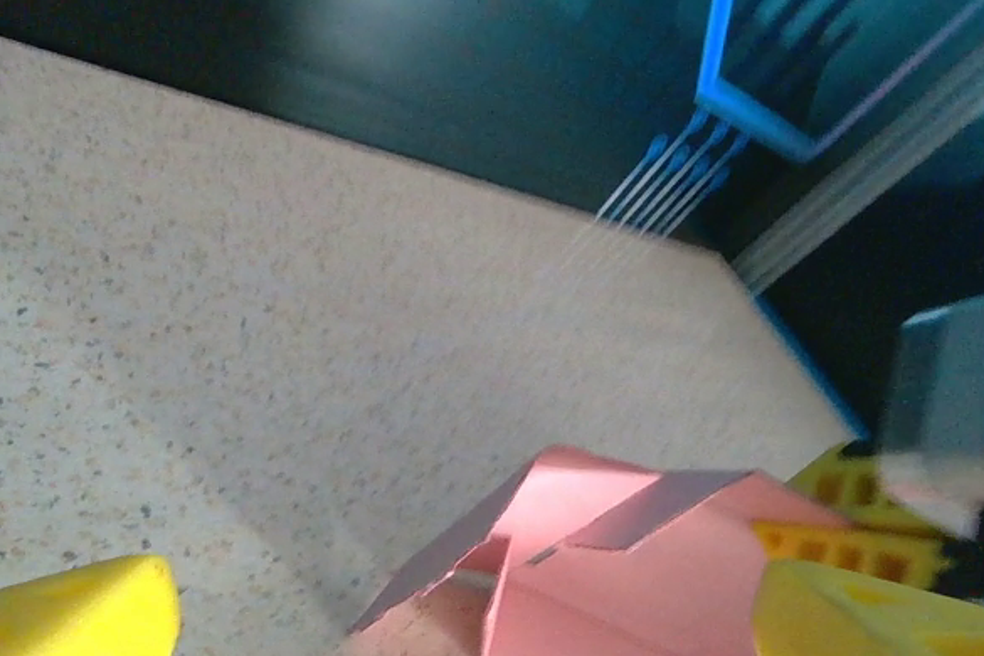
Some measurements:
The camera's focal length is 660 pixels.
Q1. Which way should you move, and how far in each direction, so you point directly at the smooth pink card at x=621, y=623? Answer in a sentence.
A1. Adjust 0.074 metres right and 0.176 metres down.

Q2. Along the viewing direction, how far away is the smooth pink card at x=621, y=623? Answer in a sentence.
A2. The camera is 0.302 metres from the smooth pink card at x=621, y=623.

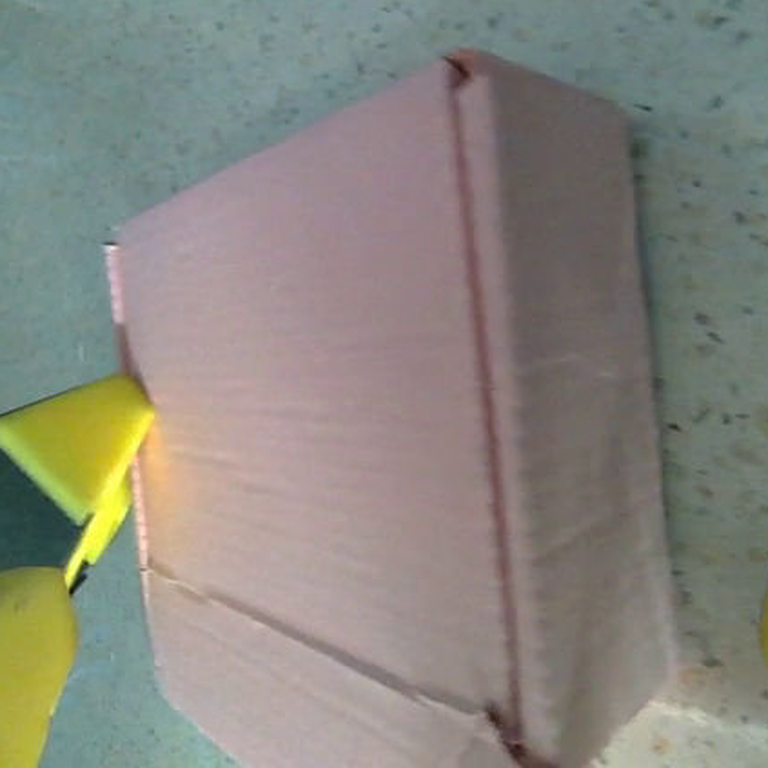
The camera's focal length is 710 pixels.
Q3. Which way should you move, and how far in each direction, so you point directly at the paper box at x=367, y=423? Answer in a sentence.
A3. Adjust 0.008 metres left and 0.003 metres up.

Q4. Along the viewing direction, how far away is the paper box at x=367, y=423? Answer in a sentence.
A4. The camera is 0.126 metres from the paper box at x=367, y=423.

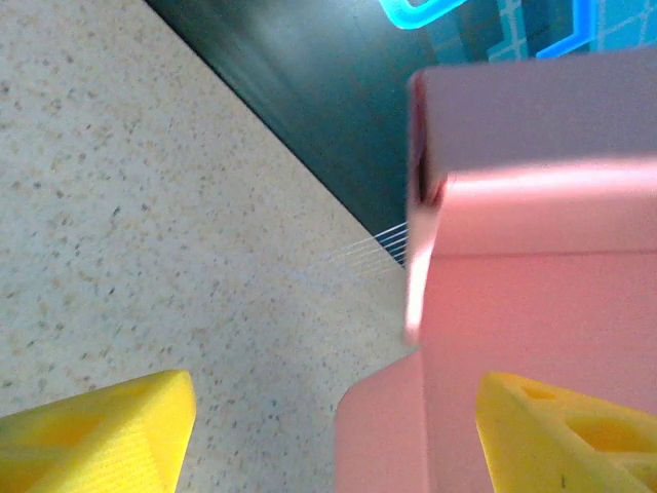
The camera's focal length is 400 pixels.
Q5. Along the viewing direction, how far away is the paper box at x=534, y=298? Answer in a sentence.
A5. The camera is 0.173 metres from the paper box at x=534, y=298.

